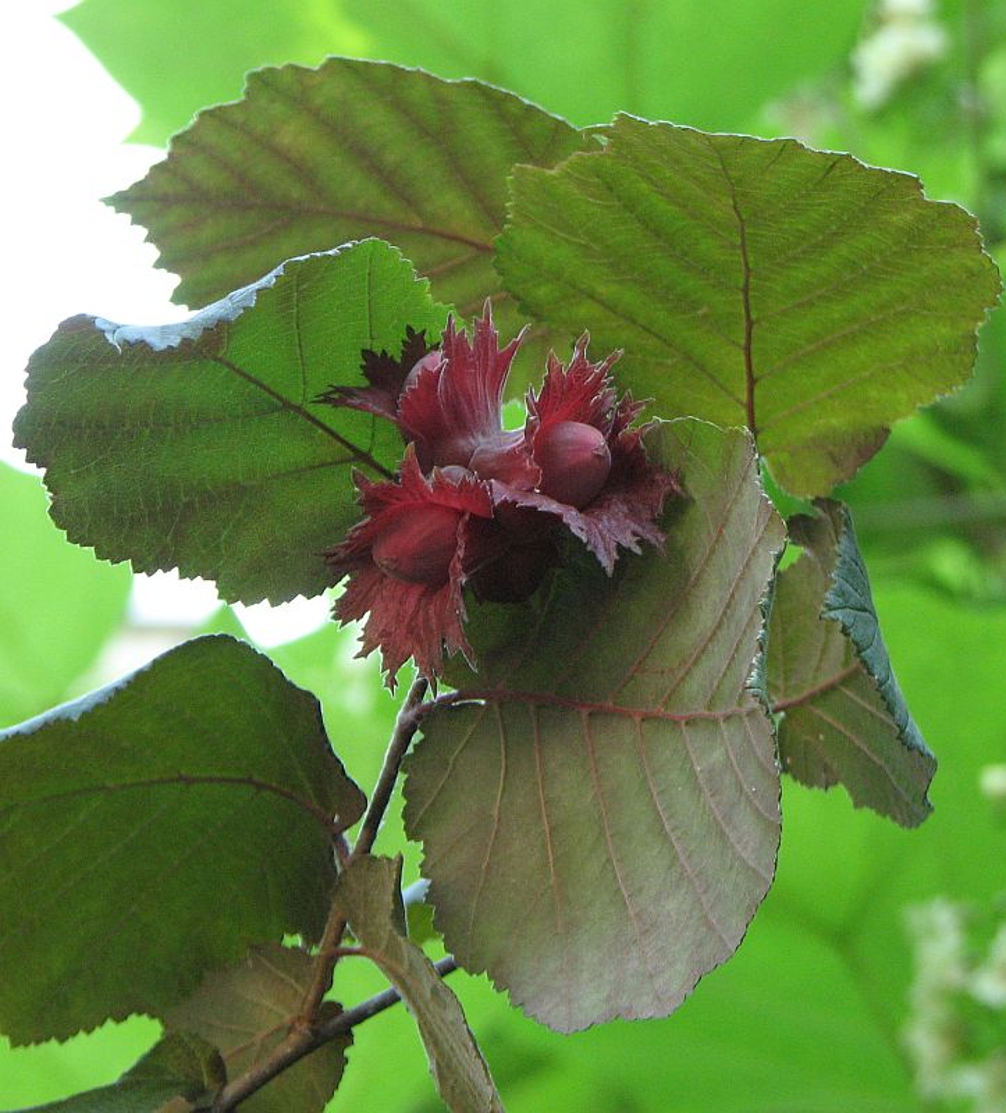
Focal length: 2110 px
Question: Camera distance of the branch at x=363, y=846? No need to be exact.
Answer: 15 in.

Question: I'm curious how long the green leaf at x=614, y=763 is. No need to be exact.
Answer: 4 in.

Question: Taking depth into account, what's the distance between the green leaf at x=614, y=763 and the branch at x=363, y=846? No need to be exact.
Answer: 2 in.

